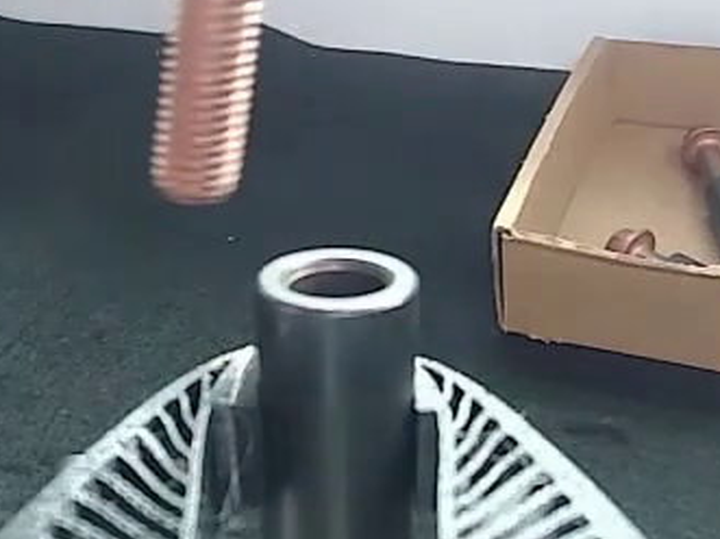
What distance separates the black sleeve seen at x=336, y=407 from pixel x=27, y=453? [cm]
22.4
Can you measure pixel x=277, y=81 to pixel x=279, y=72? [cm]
0.8
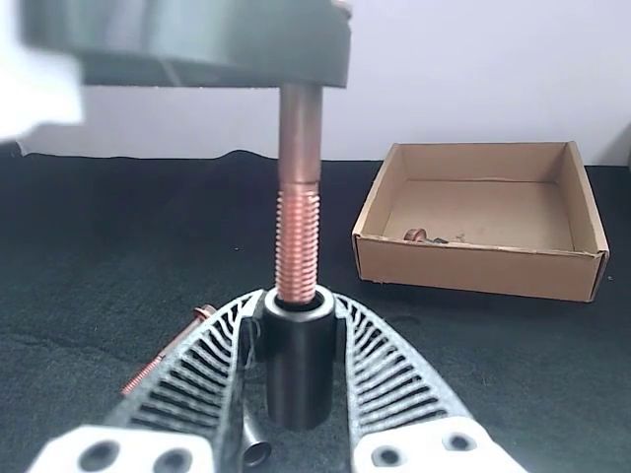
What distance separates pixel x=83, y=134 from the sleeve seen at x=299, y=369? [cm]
58.0
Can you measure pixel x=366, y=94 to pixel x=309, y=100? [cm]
35.8
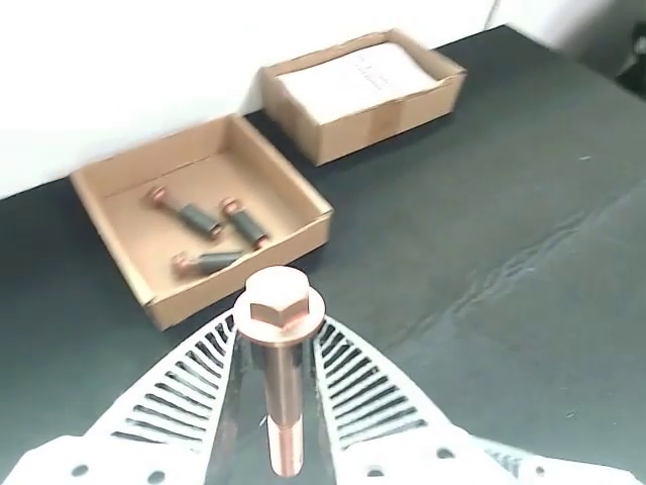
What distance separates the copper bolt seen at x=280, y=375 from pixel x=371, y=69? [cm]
40.9
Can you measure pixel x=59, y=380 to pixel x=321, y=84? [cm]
33.0
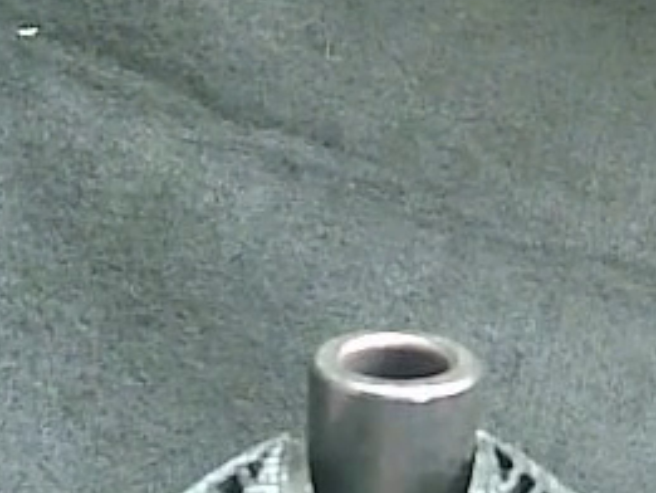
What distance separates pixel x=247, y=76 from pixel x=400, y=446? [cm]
17.1
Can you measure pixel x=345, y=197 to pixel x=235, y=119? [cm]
3.1
